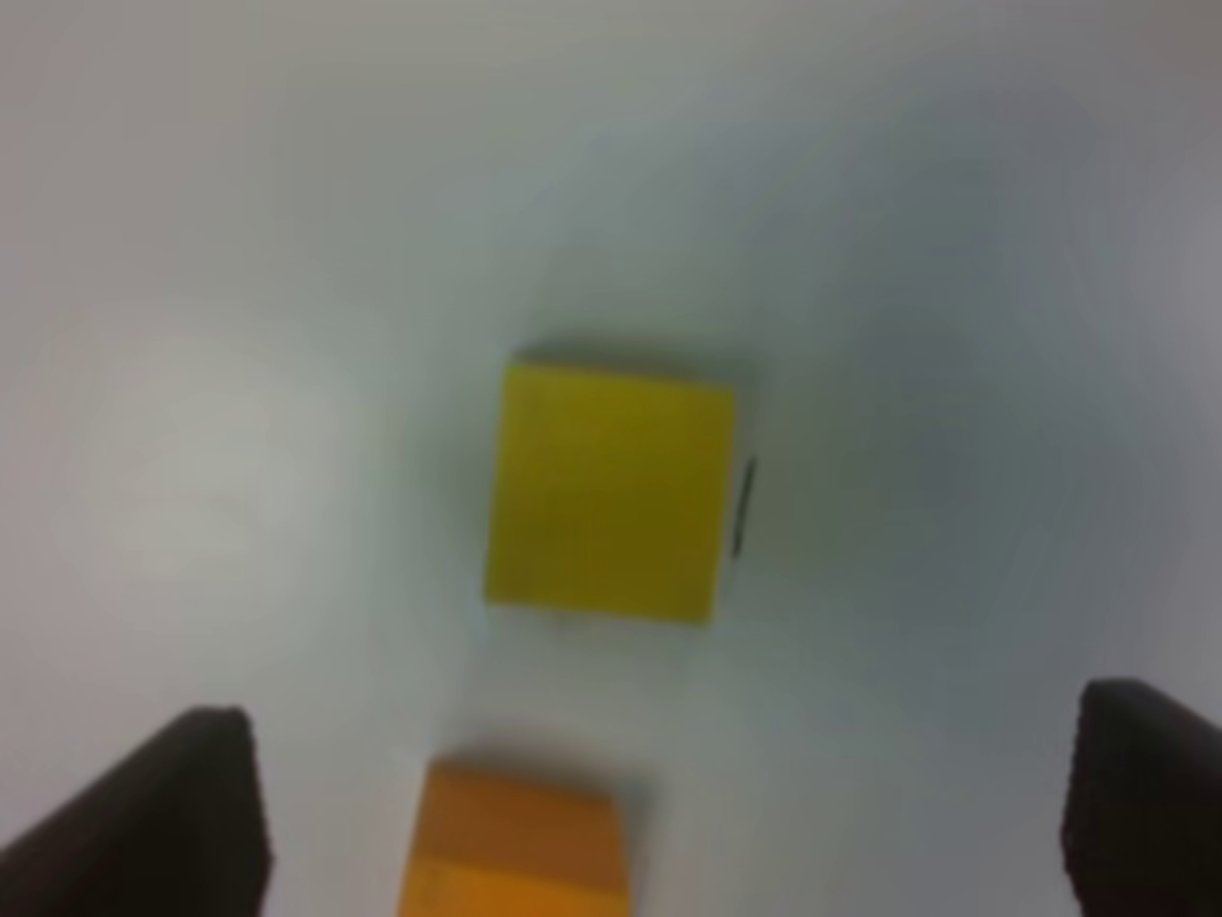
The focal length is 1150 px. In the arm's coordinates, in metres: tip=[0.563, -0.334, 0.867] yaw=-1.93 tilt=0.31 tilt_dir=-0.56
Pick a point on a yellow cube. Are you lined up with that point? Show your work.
Yellow cube: at (611, 493)
Where the gripper would land: (605, 609)
Gap right in the image: about 0.001 m
Gap up in the image: about 0.020 m
Image right, in the arm's axes = (cos(yaw), sin(yaw)) = (cos(-1.93), sin(-1.93)) = (-0.352, -0.936)
Image up, in the arm's axes = (-sin(yaw), cos(yaw)) = (0.936, -0.352)
Move = gap right * image right + gap up * image up = 0.001 * (-0.352, -0.936) + 0.020 * (0.936, -0.352) = (0.018, -0.008) m
Goal = tip + move = (0.563, -0.334) + (0.018, -0.008) = (0.581, -0.342) m
Length of the move = sqrt(0.018^2 + (-0.008)^2) = 0.01970 m
Lined up (within 0.02 m)? 0.01970 < 0.02, so yes
